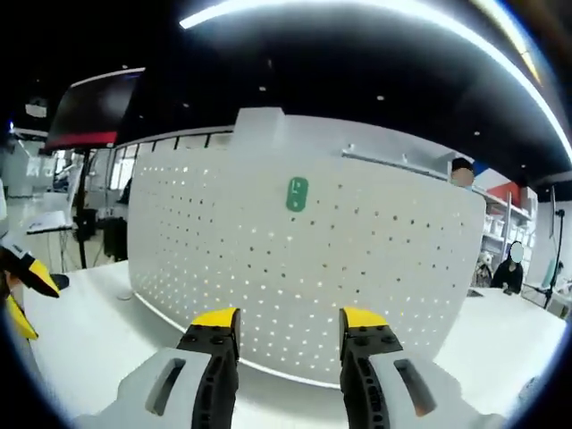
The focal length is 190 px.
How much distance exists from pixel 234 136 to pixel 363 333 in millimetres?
3177

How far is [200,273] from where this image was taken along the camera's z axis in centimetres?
28.9

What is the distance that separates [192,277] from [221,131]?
385.4 cm

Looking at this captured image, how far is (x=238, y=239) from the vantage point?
0.267m

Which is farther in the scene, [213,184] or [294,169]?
[213,184]

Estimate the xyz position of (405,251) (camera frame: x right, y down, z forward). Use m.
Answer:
(0.150, 0.039, 0.210)

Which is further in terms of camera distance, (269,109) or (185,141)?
(185,141)

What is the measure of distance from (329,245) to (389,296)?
112mm

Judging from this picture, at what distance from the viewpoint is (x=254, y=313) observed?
266mm

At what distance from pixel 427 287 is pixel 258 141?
2.880 metres

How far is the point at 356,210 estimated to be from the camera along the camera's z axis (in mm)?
226

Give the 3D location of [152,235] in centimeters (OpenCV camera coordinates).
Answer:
(-28.8, 2.9, 32.3)

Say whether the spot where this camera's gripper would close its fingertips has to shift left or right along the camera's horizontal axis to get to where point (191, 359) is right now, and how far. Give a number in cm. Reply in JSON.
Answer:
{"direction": "left", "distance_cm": 4.8}

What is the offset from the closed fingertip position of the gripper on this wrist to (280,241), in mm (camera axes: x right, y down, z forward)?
(-23, -29, 124)

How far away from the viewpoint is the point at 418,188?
0.203m

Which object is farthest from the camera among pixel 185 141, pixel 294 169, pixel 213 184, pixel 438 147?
pixel 185 141

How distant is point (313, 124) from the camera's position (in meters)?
2.667

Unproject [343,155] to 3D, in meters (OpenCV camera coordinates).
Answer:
(0.632, -0.764, 2.047)

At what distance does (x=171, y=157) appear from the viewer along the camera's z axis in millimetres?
302

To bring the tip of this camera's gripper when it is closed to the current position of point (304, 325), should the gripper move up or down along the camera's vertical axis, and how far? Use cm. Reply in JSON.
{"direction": "down", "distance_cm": 9.7}

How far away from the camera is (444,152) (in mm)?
2124

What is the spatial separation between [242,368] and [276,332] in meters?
0.116

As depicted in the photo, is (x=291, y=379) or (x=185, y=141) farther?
(x=185, y=141)

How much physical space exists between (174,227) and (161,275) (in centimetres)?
12.0

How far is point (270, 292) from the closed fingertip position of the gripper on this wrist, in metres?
0.143

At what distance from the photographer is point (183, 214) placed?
11.59 inches

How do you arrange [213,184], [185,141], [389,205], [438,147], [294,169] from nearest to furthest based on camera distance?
[389,205] → [294,169] → [213,184] → [438,147] → [185,141]
